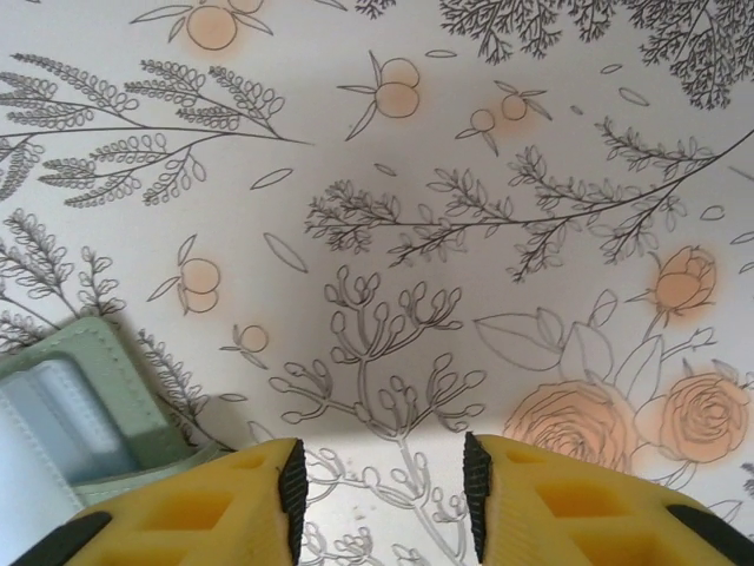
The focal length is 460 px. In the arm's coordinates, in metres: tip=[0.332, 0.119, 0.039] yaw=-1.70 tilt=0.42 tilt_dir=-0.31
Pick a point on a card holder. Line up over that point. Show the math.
Card holder: at (100, 377)
Going straight down, the gripper lands at: (376, 416)
Error right in the picture ~ -0.068 m
Error up in the picture ~ 0.012 m
Picture right, in the arm's axes = (cos(yaw), sin(yaw)) = (cos(-1.70), sin(-1.70)) = (-0.129, -0.992)
Picture up, in the arm's axes = (-sin(yaw), cos(yaw)) = (0.992, -0.129)
Move = error right * picture right + error up * picture up = -0.068 * (-0.129, -0.992) + 0.012 * (0.992, -0.129) = (0.021, 0.066) m
Target = tip + move = (0.332, 0.119) + (0.021, 0.066) = (0.353, 0.185) m
Distance to move = sqrt(0.021**2 + 0.066**2) = 0.069 m
Lined up to begin with (within 0.02 m)? 0.069 >= 0.02, so no
